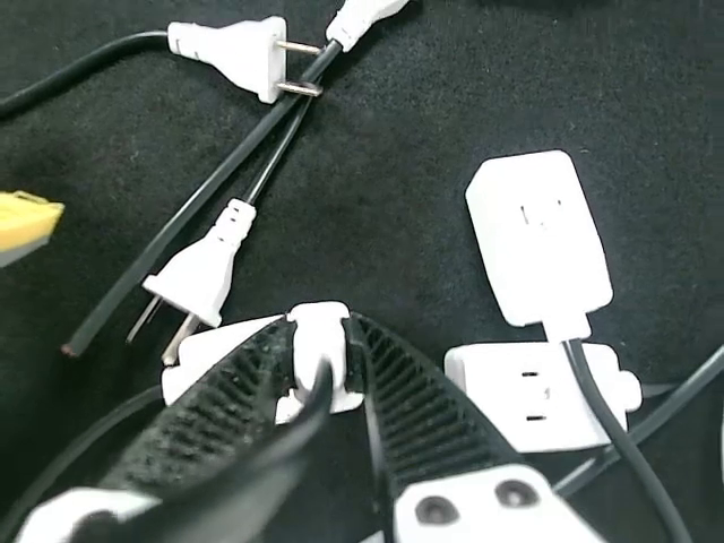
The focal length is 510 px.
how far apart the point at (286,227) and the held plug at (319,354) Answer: Roughly 5.6 centimetres in a straight line.
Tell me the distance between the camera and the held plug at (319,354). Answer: Maybe 12.4 centimetres.
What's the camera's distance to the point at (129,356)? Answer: Approximately 15.7 centimetres.
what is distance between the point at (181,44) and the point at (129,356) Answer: I get 10.0 centimetres.
